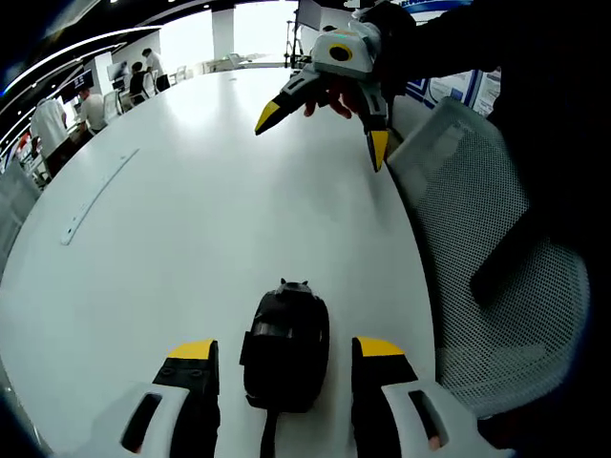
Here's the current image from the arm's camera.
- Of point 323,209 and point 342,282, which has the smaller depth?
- Point 342,282.
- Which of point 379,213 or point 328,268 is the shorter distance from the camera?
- Point 328,268.
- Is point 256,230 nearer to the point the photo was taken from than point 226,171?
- Yes.
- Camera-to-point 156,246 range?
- 213 mm.
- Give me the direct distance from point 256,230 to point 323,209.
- 91 mm.
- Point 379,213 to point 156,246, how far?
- 302 mm.
